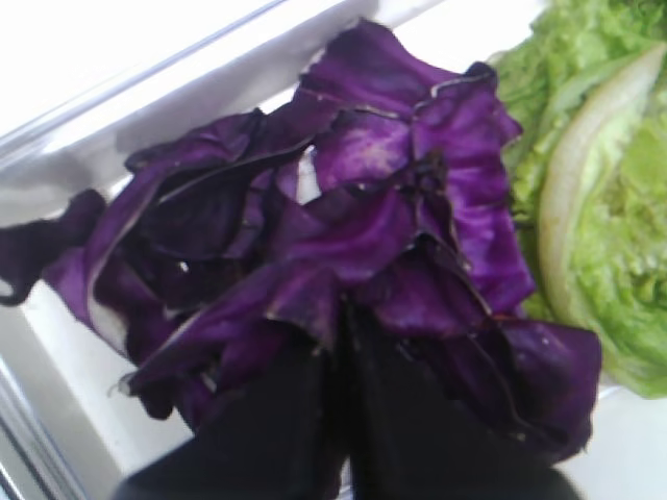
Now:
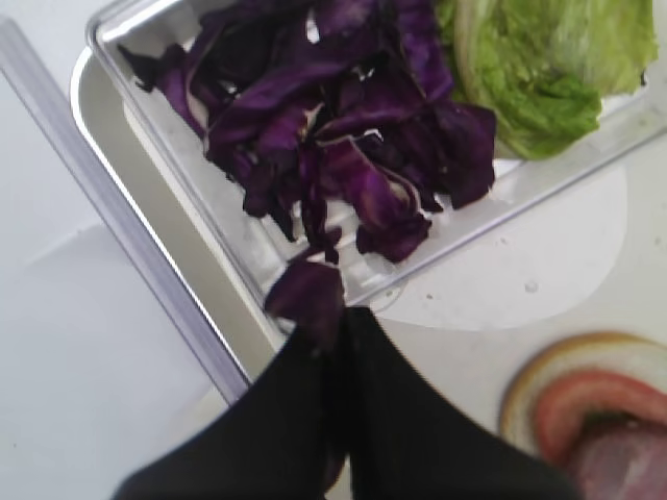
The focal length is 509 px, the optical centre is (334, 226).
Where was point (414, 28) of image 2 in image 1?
[471, 193]
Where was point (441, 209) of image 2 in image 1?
hidden
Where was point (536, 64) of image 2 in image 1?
[653, 248]
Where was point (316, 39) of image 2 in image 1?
[314, 193]
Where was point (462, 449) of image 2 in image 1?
on the gripper
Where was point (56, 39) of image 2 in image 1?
out of view
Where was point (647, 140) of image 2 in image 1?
out of view
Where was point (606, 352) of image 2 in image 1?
out of view
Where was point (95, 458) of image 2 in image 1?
out of view
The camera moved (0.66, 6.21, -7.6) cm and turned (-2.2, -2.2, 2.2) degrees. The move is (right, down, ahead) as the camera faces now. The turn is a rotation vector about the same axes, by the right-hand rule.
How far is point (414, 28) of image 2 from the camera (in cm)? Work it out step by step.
Match in image 1: (471, 193)
Lens distortion: small
Corrected for the turn = (471, 193) rotated by (2.2, 2.2, -2.2) degrees = (491, 167)
Disparity in y = 167 - 28 = 139 px
Pixels from centre = 167 - 226 = -59 px
Depth = (focal length * move down - pixels from centre * move ahead) / disparity = (509 * 6.21 - (-59) * (-7.6)) / 139 = (3160.89 - 448.4) / 139 = 2712.49 / 139 = 19.5 cm
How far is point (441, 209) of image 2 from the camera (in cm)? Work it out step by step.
Match in image 1: hidden, so can't triangulate
Estimated depth: about 21.2 cm
